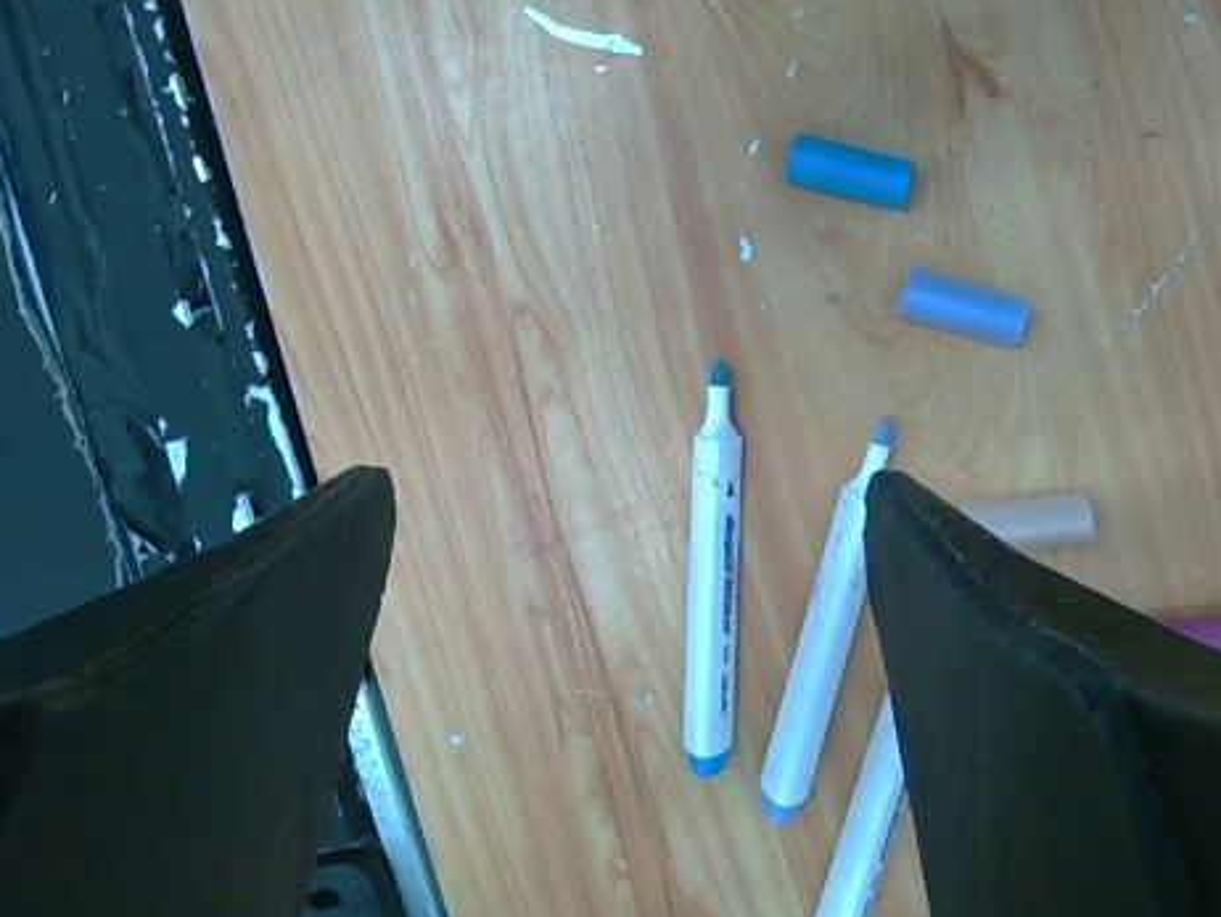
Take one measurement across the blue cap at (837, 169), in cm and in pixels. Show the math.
Physical size ≈ 3.2 cm
Edges: (788, 157), (913, 189)
Size in the image = √((913 - 788)² + (189 - 157)²) = 129 px
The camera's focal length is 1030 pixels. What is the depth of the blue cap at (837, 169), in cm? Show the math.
Distance from the camera = focal length × physical size / size in the image = 1030 × 3.2 / 129 = 25.6 cm
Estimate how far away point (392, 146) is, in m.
0.28
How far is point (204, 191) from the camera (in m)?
0.30
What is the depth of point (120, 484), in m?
0.31
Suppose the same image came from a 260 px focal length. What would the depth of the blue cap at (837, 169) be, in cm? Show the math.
Distance from the camera = focal length × physical size / size in the image = 260 × 3.2 / 129 = 6.4 cm
